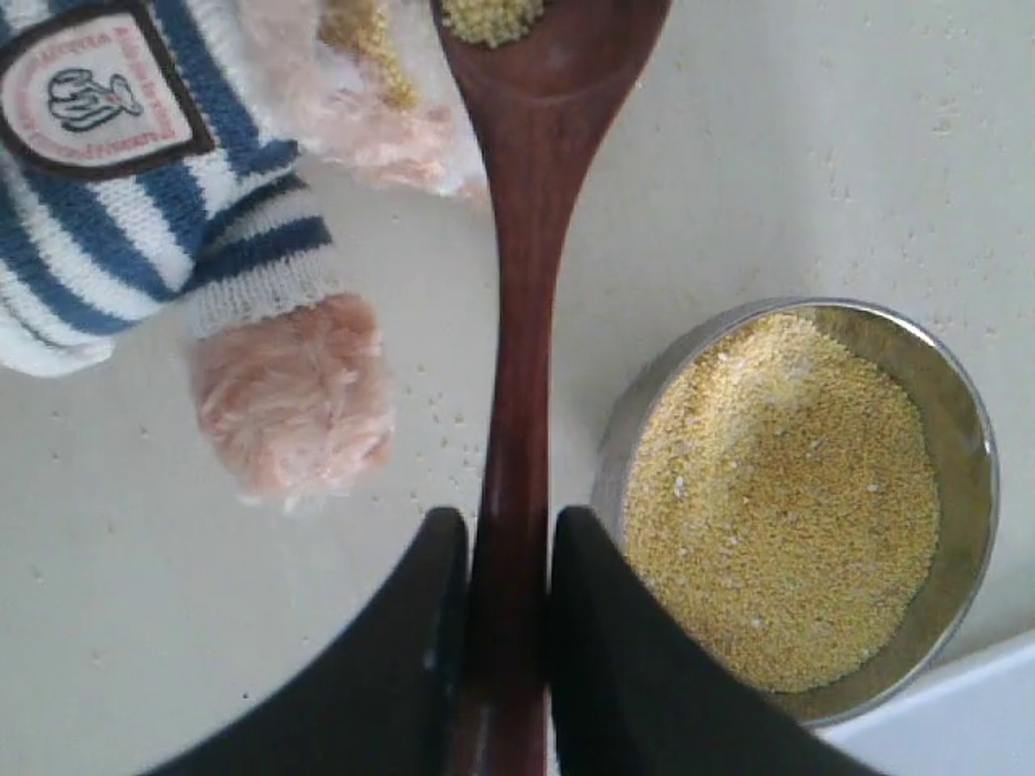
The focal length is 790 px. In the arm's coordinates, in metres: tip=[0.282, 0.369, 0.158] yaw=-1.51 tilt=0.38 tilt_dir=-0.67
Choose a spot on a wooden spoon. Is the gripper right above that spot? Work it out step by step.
Wooden spoon: at (544, 96)
Where the gripper would land: (509, 565)
Gap right in the picture: about 0.003 m
Gap up in the picture: about 0.069 m
Picture right, in the arm's axes = (cos(yaw), sin(yaw)) = (cos(-1.51), sin(-1.51)) = (0.061, -0.998)
Picture up, in the arm's axes = (-sin(yaw), cos(yaw)) = (0.998, 0.061)
Move = gap right * picture right + gap up * picture up = 0.003 * (0.061, -0.998) + 0.069 * (0.998, 0.061) = (0.069, 0.001) m
Target = tip + move = (0.282, 0.369) + (0.069, 0.001) = (0.351, 0.370) m
Length of the move = sqrt(0.069^2 + 0.001^2) = 0.069 m
Lined up (within 0.02 m)? 0.069 >= 0.02, so no
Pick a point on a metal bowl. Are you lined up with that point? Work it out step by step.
Metal bowl: at (875, 332)
Where the gripper would land: (509, 565)
Gap right in the picture: about 0.154 m
Gap up in the picture: about 0.031 m
Picture right, in the arm's axes = (cos(yaw), sin(yaw)) = (cos(-1.51), sin(-1.51)) = (0.061, -0.998)
Picture up, in the arm's axes = (-sin(yaw), cos(yaw)) = (0.998, 0.061)
Move = gap right * picture right + gap up * picture up = 0.154 * (0.061, -0.998) + 0.031 * (0.998, 0.061) = (0.040, -0.152) m
Target = tip + move = (0.282, 0.369) + (0.040, -0.152) = (0.322, 0.217) m
Length of the move = sqrt(0.040^2 + (-0.152)^2) = 0.157 m
Lined up (within 0.02 m)? 0.157 >= 0.02, so no
